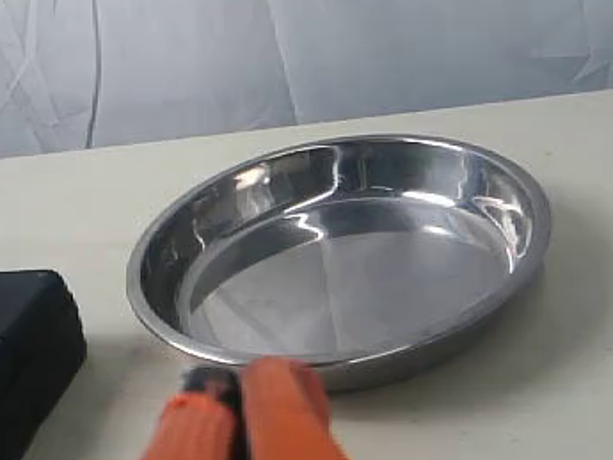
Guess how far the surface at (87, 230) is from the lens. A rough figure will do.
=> Around 0.63 m
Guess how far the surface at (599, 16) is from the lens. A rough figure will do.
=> Around 0.69 m
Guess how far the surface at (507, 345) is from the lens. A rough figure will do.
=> Around 0.43 m
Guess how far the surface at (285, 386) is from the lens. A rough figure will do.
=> Around 0.11 m
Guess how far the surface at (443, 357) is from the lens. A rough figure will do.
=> Around 0.43 m
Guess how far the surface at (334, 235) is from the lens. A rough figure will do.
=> Around 0.56 m
